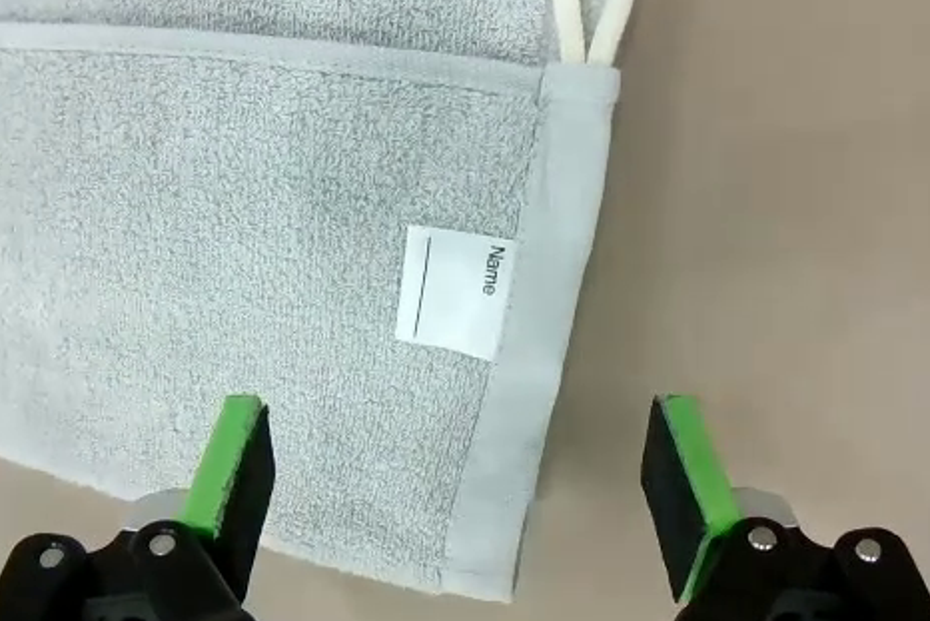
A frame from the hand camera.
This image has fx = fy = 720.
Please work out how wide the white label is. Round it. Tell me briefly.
About 3 centimeters, judging by the image.
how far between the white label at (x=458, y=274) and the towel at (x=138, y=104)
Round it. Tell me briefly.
Roughly 9 centimeters in a straight line.
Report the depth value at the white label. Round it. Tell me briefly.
Somewhere near 18 centimeters.
